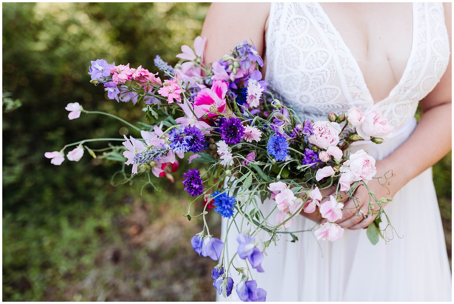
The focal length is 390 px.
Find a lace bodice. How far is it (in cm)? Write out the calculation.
Pixel: (336, 68)
Edge pixels: (266, 58), (445, 68)
Apparent size = √((445 - 266)² + (68 - 58)²) = 179 px
Real size ≈ 33.1 cm
Distance = focal length × real size / apparent size = 390 × 33.1 / 179 = 72.1 cm
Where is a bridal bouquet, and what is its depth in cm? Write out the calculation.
Pixel: (238, 151)
Edge pixels: (91, 80), (388, 222)
Apparent size = √((388 - 91)² + (222 - 80)²) = 329 px
Real size ≈ 50.5 cm
Distance = focal length × real size / apparent size = 390 × 50.5 / 329 = 59.9 cm
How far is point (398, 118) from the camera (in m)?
0.787
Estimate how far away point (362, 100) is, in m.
0.729
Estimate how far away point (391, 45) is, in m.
0.736
